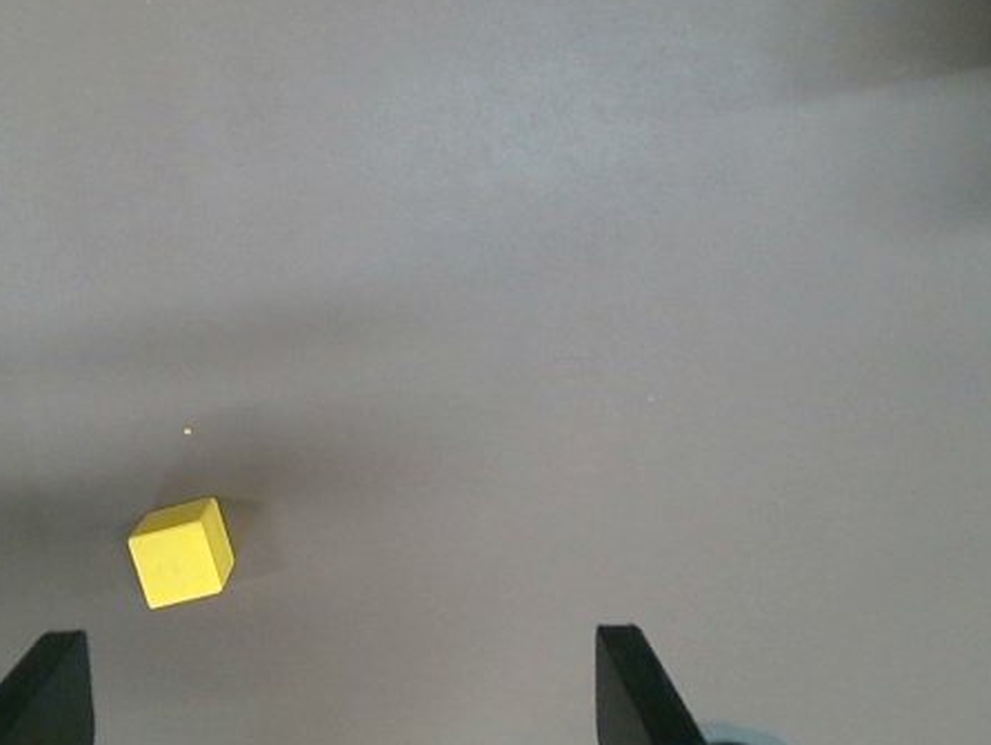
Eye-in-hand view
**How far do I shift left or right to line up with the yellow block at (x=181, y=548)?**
left: 12 centimetres

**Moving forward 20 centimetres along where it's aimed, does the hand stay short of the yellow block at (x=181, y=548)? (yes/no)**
yes

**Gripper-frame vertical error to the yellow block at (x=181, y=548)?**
down: 12 centimetres

